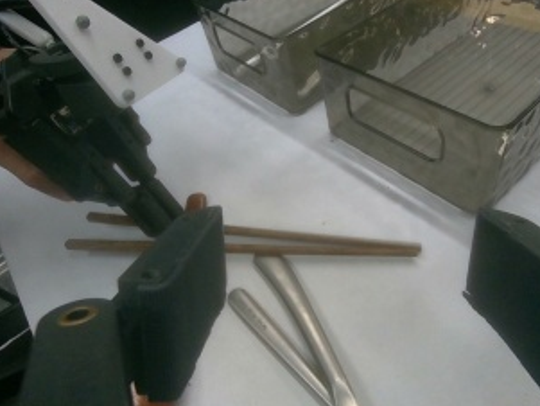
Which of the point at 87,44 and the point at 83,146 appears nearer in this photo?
the point at 87,44

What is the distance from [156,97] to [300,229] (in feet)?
0.843

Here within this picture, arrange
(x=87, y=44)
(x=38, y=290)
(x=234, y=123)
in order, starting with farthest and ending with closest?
(x=234, y=123), (x=38, y=290), (x=87, y=44)

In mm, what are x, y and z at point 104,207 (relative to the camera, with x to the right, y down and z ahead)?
(-138, 4, 344)

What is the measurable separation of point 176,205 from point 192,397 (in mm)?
129

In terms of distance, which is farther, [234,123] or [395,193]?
[234,123]

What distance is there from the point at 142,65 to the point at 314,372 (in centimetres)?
19.1

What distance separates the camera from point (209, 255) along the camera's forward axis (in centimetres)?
8.9

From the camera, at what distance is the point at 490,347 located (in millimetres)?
194

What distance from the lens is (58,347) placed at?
0.209 ft

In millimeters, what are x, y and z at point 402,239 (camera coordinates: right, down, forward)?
(88, 24, 251)

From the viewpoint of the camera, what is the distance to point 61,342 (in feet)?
0.213

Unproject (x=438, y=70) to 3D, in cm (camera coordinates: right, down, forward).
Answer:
(16.1, -12.6, 35.6)

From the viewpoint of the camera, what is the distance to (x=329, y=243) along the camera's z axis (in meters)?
0.262

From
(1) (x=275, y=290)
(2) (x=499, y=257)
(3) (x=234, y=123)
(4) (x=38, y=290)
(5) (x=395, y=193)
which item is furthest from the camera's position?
(3) (x=234, y=123)

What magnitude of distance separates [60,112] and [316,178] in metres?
0.175

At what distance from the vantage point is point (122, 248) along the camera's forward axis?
0.305m

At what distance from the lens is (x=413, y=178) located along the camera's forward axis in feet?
0.904

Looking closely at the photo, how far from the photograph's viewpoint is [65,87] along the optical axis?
21.3 cm

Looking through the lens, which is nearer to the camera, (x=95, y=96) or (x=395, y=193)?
(x=95, y=96)

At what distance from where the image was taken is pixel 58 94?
223 mm

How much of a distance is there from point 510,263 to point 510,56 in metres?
0.356

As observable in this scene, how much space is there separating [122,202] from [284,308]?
0.411 feet
